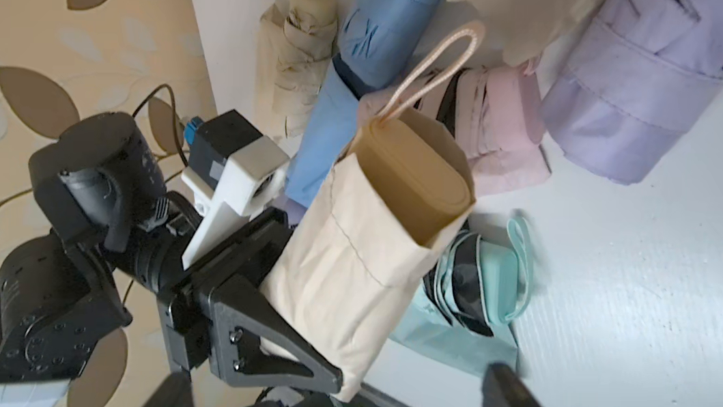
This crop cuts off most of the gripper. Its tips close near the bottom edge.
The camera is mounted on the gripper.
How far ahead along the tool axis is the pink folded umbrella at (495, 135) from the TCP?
The pink folded umbrella at (495, 135): 22.1 cm.
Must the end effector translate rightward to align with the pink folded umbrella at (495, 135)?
Yes.
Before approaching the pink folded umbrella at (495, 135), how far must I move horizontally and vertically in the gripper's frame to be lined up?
You'd move 11.5 cm to the right and 5.1 cm down.
